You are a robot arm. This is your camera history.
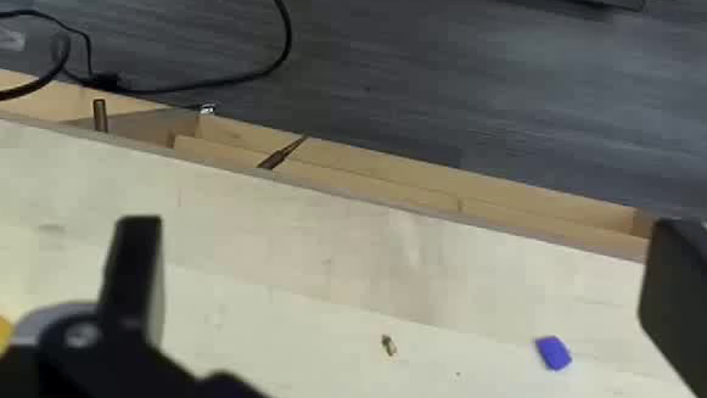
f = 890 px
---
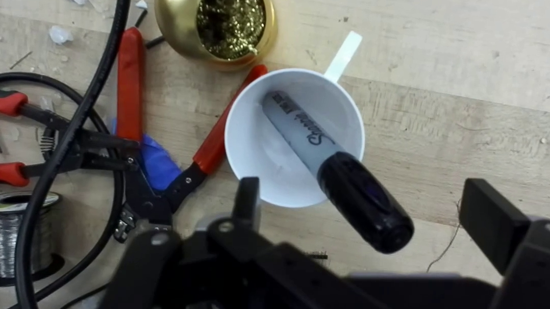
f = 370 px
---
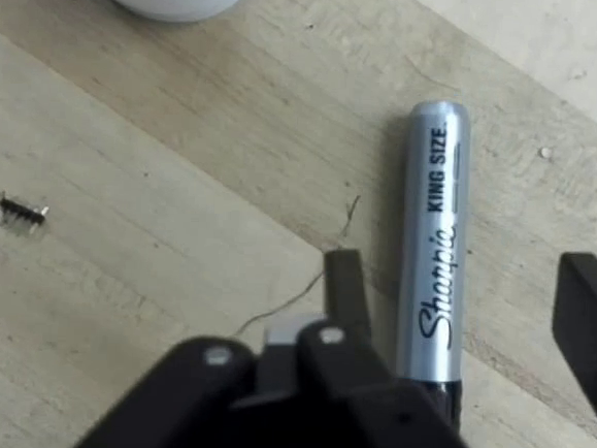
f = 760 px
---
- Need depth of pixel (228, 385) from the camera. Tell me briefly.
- 0.11 metres or so.
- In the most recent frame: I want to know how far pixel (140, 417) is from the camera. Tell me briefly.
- About 0.10 metres from the camera.
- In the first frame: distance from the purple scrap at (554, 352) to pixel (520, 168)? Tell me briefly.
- Best guess: 0.92 metres.
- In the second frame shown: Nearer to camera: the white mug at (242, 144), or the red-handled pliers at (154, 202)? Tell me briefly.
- The white mug is nearer.
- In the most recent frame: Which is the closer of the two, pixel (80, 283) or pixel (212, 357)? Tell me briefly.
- Pixel (212, 357) is nearer.
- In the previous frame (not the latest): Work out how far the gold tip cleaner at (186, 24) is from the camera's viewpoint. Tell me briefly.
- 0.21 metres or so.
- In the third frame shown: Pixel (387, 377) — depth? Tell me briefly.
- I'd estimate 0.11 metres.
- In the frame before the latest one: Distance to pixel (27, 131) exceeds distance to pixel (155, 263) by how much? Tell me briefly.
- 0.21 metres, approximately.
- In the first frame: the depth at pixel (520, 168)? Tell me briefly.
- About 1.28 metres from the camera.
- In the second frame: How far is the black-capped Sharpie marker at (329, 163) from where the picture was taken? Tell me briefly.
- 0.17 metres.
